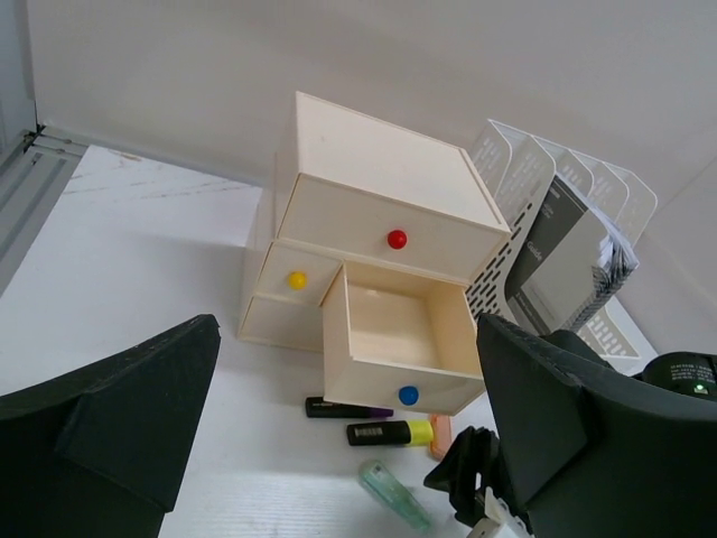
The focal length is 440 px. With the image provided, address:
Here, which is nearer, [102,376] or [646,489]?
[646,489]

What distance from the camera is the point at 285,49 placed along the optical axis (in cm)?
62.5

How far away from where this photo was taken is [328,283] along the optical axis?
0.465 meters

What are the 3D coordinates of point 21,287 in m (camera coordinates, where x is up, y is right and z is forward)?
(-0.013, -0.356, 0.454)

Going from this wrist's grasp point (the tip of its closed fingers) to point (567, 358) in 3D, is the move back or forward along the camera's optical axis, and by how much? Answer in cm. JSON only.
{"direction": "back", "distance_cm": 4.9}

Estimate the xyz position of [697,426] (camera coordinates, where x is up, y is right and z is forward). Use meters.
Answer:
(-0.017, 0.039, 0.050)

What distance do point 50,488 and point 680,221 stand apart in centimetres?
111.5

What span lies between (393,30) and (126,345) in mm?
544

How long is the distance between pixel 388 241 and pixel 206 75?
0.417m

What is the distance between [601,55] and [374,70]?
0.364 m

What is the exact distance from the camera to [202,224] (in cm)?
62.7

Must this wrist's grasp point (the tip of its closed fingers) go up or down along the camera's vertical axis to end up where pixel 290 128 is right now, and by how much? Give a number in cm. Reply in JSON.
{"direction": "up", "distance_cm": 16.8}

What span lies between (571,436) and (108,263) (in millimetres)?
555

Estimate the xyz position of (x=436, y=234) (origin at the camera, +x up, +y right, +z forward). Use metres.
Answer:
(0.040, 0.074, 0.436)

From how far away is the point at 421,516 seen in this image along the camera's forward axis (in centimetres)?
44.7

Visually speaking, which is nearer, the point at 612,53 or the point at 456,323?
the point at 456,323

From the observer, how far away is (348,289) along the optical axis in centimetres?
51.8

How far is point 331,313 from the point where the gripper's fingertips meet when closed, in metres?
0.307

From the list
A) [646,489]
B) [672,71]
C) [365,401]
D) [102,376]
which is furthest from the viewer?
[672,71]

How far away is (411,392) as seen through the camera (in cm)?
41.0

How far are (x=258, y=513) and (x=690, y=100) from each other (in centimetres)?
93.2

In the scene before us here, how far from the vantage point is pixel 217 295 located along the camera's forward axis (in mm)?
550

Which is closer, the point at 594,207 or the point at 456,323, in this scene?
the point at 456,323

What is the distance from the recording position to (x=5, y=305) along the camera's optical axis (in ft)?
1.424

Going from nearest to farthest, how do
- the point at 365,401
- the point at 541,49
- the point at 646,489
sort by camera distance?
the point at 646,489
the point at 365,401
the point at 541,49

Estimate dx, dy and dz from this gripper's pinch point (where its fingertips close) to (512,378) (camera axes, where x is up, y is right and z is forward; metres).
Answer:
(-0.010, 0.044, -0.038)

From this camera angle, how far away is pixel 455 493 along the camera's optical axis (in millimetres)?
369
